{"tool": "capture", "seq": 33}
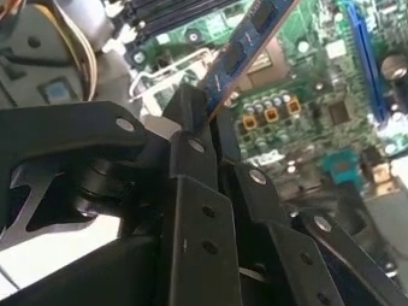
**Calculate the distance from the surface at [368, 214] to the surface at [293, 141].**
roughly 3.8 in

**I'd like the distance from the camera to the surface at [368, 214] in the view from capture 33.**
roughly 13.0 in

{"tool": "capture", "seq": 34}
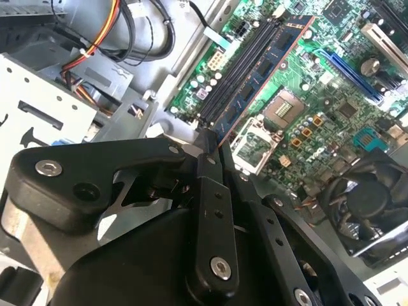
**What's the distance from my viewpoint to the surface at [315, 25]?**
roughly 10.6 in

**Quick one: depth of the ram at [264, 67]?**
roughly 5.7 in

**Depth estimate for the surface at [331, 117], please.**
roughly 12.6 in

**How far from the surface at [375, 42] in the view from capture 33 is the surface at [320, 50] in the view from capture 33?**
roughly 1.6 in

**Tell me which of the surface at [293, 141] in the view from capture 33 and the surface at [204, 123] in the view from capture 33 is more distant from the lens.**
the surface at [293, 141] in the view from capture 33

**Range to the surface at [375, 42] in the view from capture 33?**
roughly 14.0 in

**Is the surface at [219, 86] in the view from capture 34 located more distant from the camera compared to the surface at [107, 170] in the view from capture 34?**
yep

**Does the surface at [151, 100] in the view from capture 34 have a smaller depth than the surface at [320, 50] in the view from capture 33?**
yep

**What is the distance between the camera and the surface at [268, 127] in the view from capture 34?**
roughly 12.9 in

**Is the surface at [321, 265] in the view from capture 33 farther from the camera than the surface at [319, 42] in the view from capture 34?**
nope

